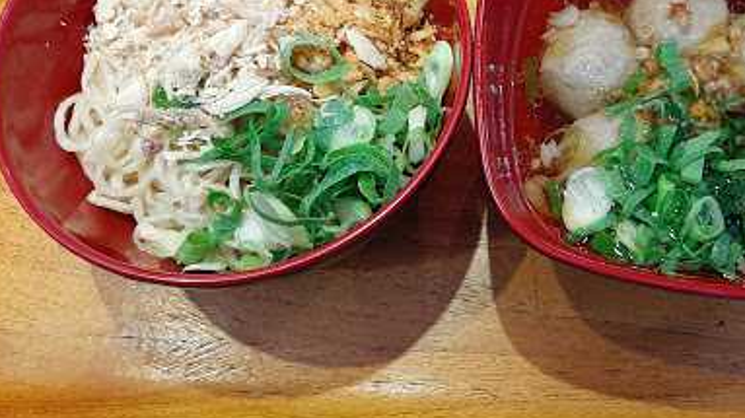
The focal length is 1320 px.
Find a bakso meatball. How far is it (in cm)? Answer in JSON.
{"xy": [586, 63], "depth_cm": 39.1}
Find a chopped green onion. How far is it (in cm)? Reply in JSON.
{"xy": [318, 45], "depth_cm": 37.3}
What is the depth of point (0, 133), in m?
0.354
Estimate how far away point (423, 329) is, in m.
0.370
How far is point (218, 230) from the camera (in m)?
0.352
